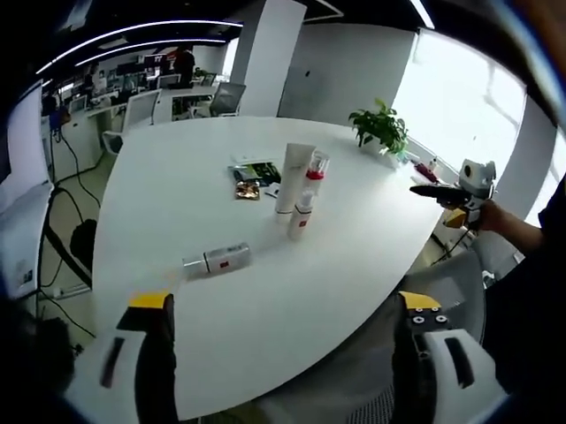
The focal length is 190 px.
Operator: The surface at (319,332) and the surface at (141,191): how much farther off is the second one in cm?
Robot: 13.6
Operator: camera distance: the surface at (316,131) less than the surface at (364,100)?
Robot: Yes
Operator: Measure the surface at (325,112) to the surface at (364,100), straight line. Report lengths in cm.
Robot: 78.4
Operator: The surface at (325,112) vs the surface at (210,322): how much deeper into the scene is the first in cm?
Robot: 263.5
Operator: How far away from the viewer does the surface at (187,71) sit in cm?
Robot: 256.5
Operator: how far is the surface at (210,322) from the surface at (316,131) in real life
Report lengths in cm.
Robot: 119.2
